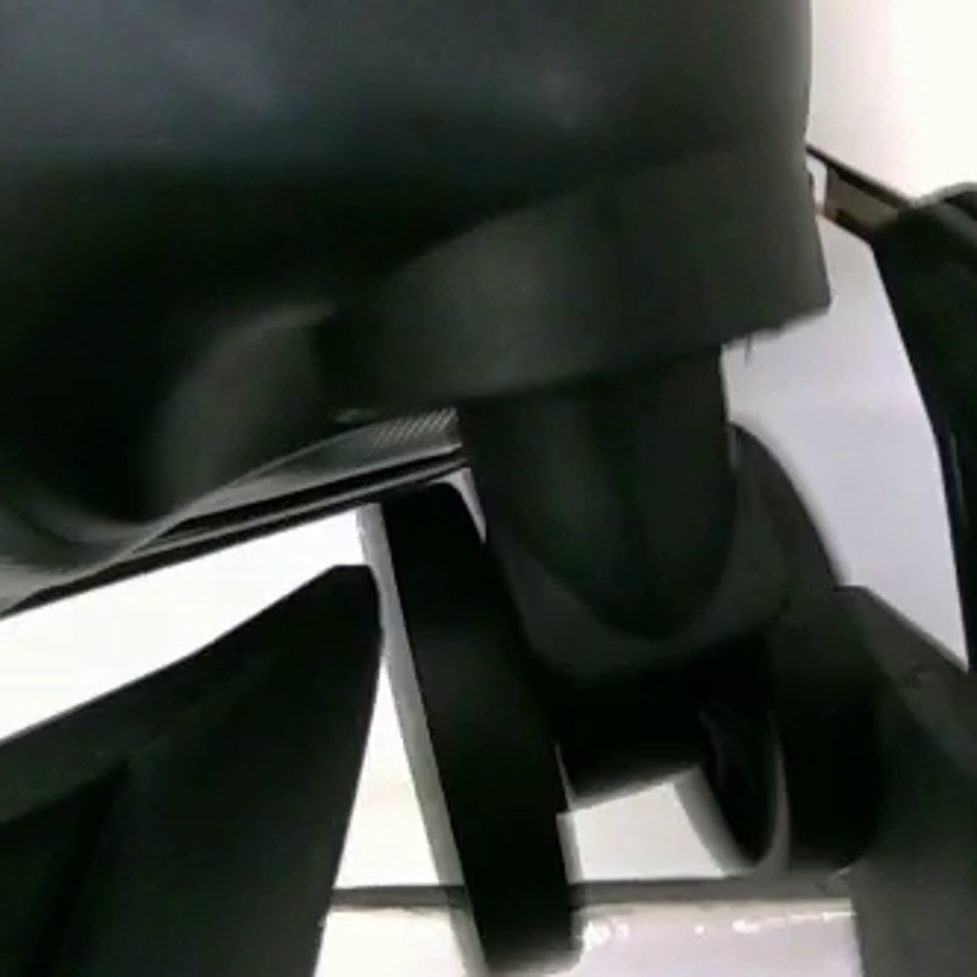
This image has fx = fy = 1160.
1. Am I, at my fingertips, closer than 20 mm to the wheel at (581, 763)?
no
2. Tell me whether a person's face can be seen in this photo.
No, there is no face in view.
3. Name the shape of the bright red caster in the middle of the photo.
The caster is black, not red; it has rounded, disc-like wheels.
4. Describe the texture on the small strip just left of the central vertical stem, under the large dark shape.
Fine parallel ridges or lines.
